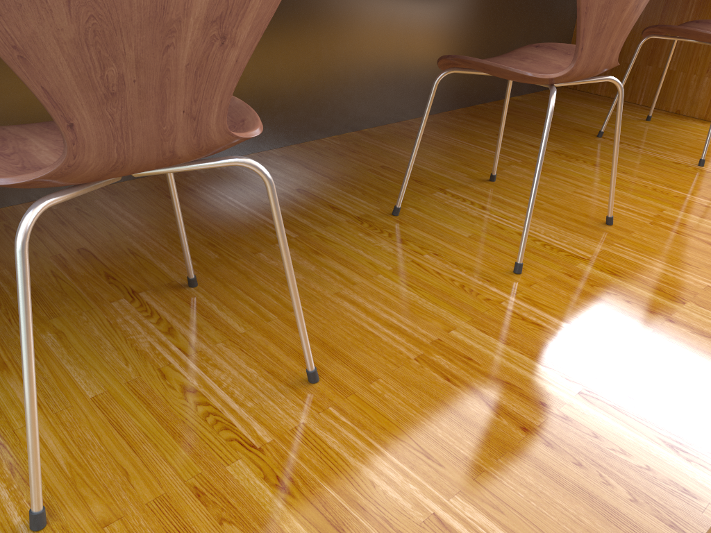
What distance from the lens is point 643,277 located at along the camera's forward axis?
1.32m

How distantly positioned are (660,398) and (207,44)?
842 millimetres

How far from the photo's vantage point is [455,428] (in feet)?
2.91

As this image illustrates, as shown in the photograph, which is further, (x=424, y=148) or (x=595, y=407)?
(x=424, y=148)

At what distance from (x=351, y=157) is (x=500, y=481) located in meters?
1.26

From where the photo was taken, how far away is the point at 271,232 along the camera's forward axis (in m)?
1.40

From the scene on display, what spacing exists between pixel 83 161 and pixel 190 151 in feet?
0.40

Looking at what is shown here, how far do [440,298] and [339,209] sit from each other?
448 mm

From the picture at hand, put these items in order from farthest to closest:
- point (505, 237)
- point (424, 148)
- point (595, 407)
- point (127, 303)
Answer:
1. point (424, 148)
2. point (505, 237)
3. point (127, 303)
4. point (595, 407)

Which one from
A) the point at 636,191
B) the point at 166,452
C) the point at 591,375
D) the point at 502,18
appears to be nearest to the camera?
the point at 166,452

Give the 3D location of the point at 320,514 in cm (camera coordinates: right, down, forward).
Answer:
(-4, 30, 74)

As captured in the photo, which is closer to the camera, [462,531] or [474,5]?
[462,531]

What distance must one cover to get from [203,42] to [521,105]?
2177 mm

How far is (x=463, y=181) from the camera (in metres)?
1.76

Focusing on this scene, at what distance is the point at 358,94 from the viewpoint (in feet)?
6.78

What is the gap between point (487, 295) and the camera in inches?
47.9

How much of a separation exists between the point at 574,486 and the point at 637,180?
132 cm

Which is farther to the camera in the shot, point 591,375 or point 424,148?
point 424,148

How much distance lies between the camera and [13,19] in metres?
0.51

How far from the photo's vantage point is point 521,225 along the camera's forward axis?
1.52 metres

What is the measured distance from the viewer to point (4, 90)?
4.39 feet

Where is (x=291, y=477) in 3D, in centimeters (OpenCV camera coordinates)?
(-8, 27, 79)

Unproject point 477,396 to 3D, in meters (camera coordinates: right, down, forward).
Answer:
(0.19, 0.20, 0.95)
